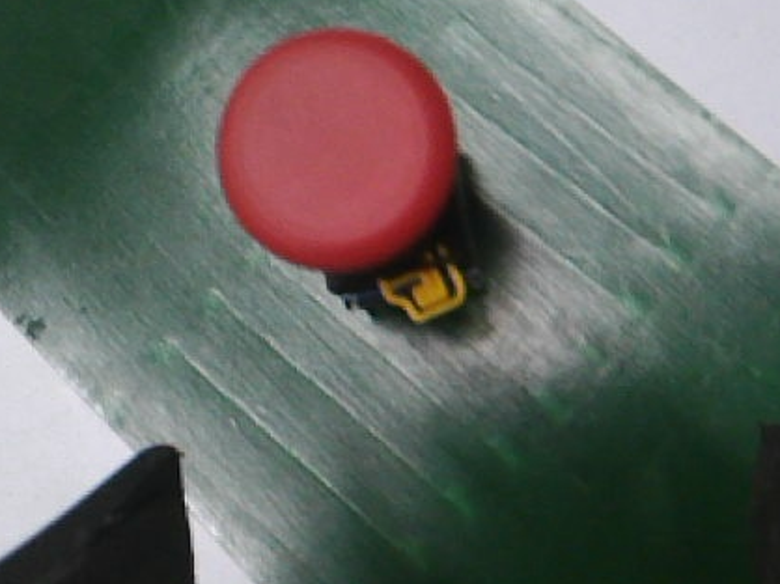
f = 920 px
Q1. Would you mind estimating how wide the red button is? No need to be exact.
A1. Approx. 37 mm

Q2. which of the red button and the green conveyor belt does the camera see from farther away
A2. The green conveyor belt

